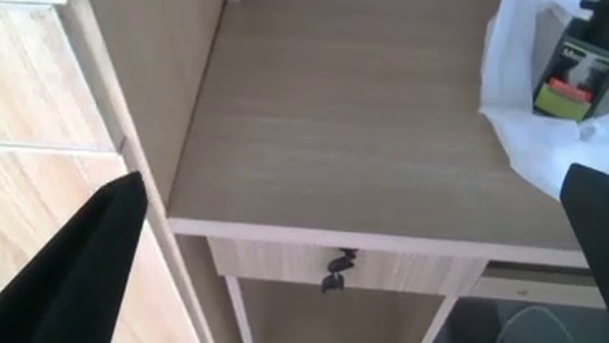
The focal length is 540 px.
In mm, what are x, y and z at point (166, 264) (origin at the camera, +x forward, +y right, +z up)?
(546, -139, -94)

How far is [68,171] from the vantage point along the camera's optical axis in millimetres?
433

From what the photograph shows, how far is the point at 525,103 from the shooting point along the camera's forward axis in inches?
22.04

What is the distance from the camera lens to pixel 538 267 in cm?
57.3

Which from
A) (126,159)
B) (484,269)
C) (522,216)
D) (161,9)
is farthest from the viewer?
(484,269)

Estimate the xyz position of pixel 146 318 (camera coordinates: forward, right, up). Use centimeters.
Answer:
(66.5, -19.5, -18.3)

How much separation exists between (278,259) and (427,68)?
274mm

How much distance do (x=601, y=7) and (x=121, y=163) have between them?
0.432 meters

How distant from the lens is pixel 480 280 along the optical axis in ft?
1.925

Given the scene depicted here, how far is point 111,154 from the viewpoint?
1.351 feet

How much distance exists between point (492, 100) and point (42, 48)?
39.7cm

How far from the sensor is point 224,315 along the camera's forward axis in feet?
2.632

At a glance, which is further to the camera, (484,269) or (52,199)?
(484,269)

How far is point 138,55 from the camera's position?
1.361ft

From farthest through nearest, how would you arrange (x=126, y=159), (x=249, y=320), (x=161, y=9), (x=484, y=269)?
(x=249, y=320) → (x=484, y=269) → (x=161, y=9) → (x=126, y=159)

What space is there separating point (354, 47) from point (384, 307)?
605 millimetres

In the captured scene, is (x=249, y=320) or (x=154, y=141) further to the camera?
(x=249, y=320)

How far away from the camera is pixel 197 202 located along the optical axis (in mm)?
515

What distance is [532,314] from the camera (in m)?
1.196

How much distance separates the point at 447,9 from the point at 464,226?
323 millimetres

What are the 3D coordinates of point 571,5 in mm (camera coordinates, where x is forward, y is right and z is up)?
(658, 312, 192)

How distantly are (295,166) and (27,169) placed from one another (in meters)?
0.238
